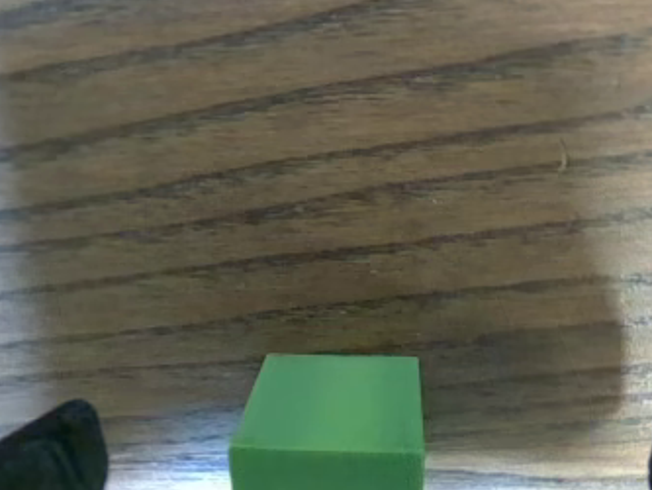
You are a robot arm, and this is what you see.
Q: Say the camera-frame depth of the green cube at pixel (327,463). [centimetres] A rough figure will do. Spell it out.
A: Nine centimetres
